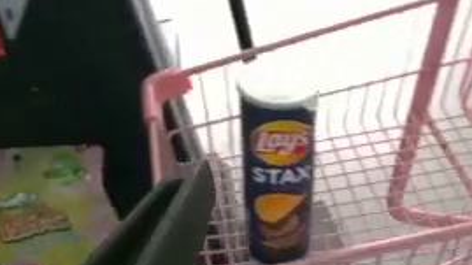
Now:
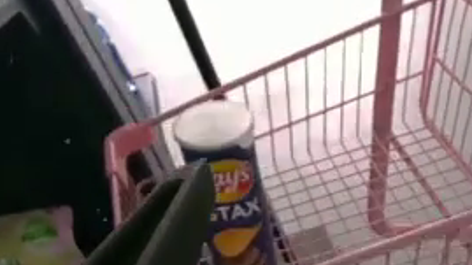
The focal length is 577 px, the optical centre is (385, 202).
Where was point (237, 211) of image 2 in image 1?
[287, 176]
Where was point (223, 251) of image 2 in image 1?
[262, 216]
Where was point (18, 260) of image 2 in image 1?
[38, 197]
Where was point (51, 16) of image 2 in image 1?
out of view
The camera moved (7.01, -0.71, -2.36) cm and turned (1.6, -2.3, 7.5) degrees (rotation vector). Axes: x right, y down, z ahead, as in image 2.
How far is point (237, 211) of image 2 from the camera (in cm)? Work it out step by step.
In image 1: (287, 176)
Lens distortion: small
Corrected for the turn = (287, 176) rotated by (-1.6, 2.3, -7.5) degrees = (309, 204)
Parallax in x = 309 - 237 = 72 px
Pixels from centre = 309 - 385 = -76 px
Depth = (focal length * move right - pixels from centre * move ahead) / parallax = (577 * 7.01 - (-76) * (-2.36)) / 72 = (4044.77 - 179.36) / 72 = 3865.41 / 72 = 53.7 cm
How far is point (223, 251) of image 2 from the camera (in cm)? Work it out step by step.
In image 1: (262, 216)
Lens distortion: small
Corrected for the turn = (262, 216) rotated by (-1.6, 2.3, -7.5) degrees = (290, 246)
Parallax in x = 290 - 223 = 67 px
Pixels from centre = 290 - 385 = -95 px
Depth = (focal length * move right - pixels from centre * move ahead) / parallax = (577 * 7.01 - (-95) * (-2.36)) / 67 = (4044.77 - 224.2) / 67 = 3820.57 / 67 = 57.0 cm
